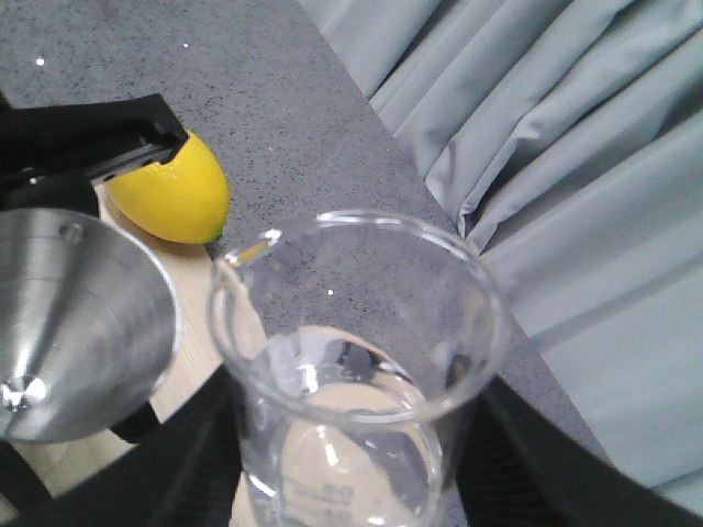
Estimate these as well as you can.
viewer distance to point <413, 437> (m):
0.111
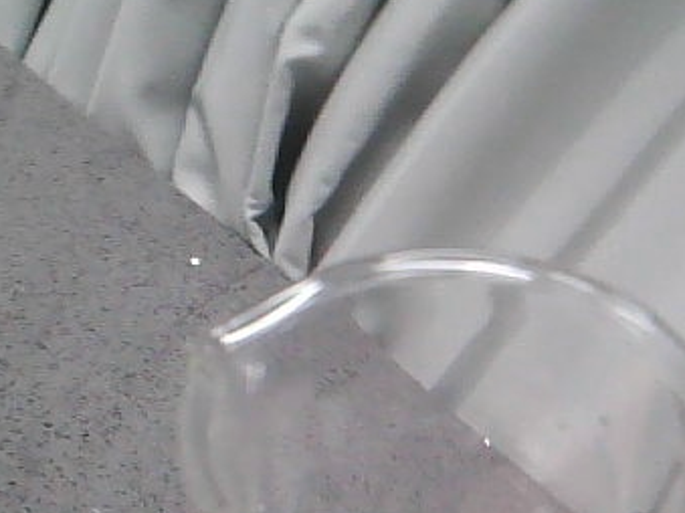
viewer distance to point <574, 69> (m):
0.529
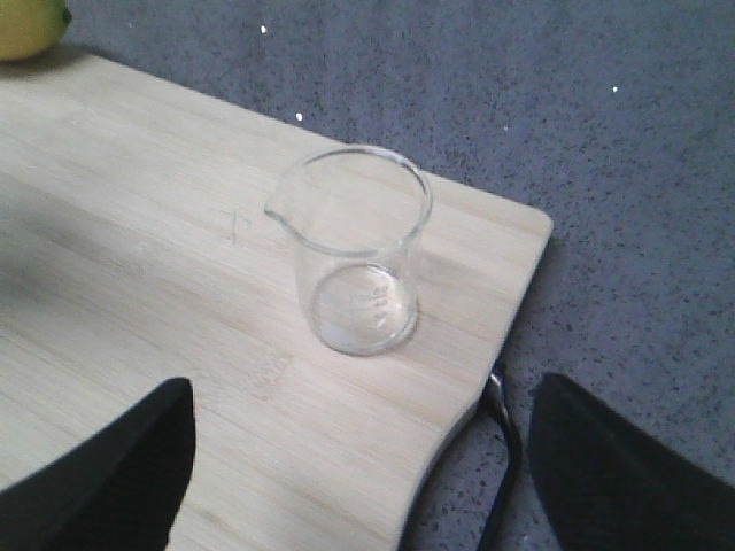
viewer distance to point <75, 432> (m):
0.190
